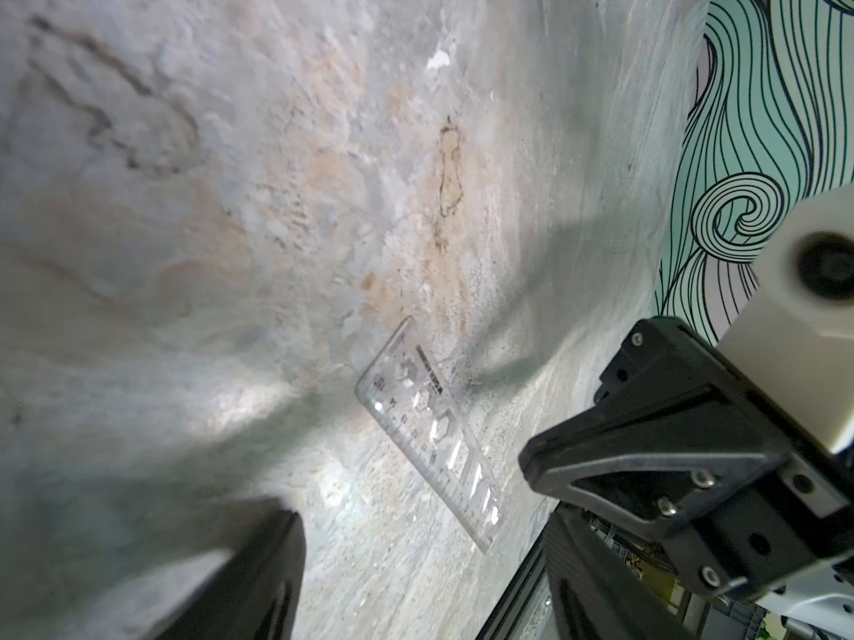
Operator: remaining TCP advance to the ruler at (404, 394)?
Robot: approx. 41 mm
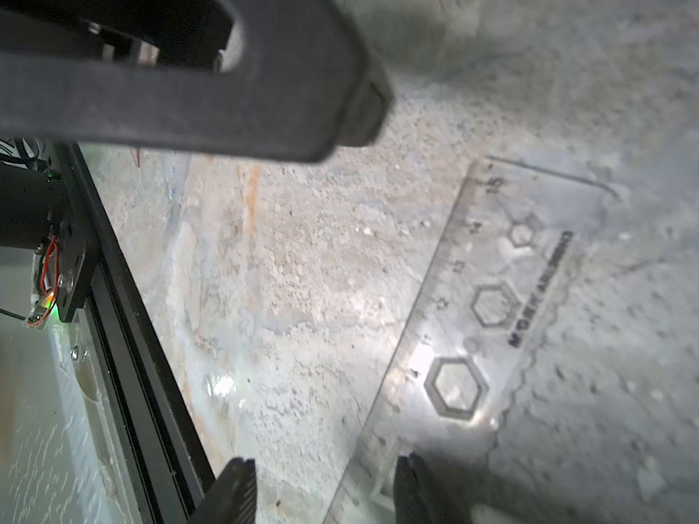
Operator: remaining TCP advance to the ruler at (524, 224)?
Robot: approx. 15 mm
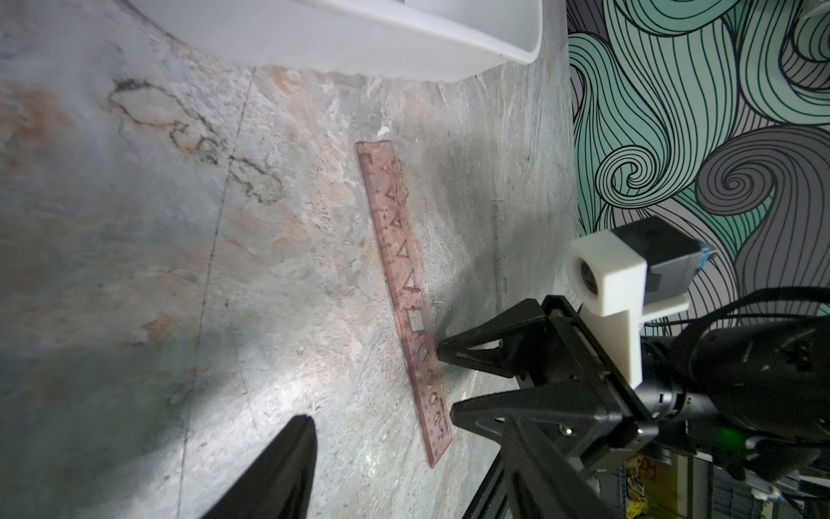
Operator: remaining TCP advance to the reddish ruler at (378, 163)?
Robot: approx. 118 mm
